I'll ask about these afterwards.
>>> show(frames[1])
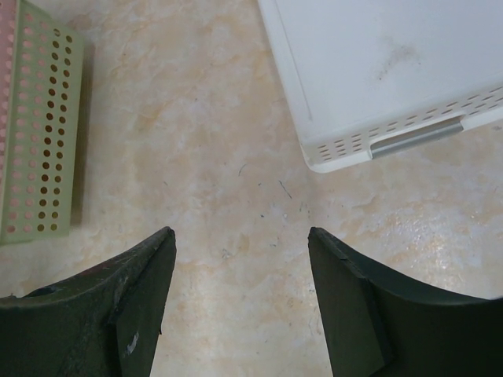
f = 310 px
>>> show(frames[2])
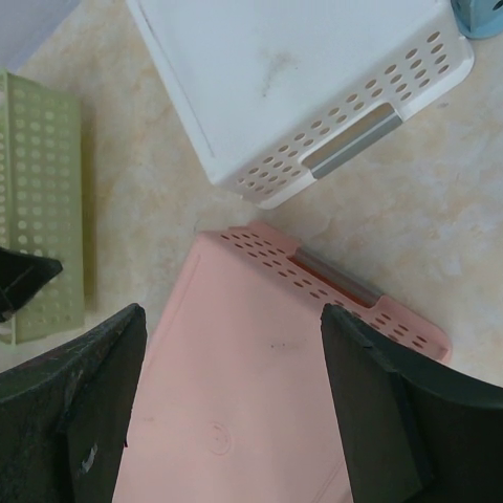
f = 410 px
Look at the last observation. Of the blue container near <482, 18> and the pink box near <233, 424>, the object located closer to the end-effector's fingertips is the pink box.
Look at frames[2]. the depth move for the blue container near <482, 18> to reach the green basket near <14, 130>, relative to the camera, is farther
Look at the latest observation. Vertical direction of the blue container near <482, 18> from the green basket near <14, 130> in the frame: up
